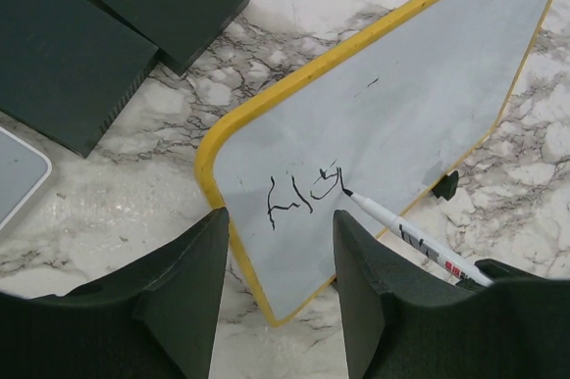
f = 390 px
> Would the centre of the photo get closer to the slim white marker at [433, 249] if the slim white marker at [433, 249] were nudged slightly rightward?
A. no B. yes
A. no
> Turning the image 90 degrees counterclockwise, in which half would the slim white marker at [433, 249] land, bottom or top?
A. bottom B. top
B. top
